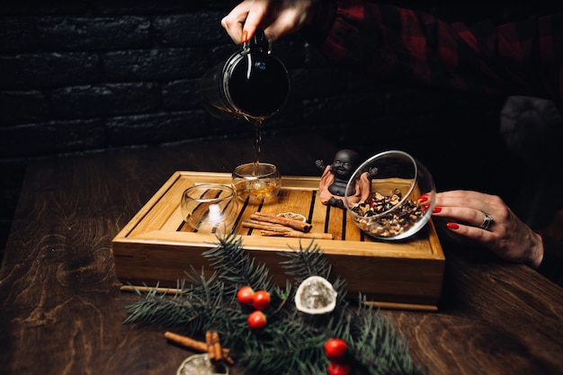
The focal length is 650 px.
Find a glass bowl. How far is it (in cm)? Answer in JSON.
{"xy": [390, 196], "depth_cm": 81.6}
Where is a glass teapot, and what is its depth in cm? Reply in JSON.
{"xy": [246, 83], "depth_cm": 83.4}
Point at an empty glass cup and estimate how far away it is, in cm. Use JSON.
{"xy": [209, 208], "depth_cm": 77.1}
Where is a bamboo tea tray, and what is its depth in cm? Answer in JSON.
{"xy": [344, 253], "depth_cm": 70.2}
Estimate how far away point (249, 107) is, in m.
0.850
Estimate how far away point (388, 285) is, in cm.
70.7
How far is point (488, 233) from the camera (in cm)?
78.1
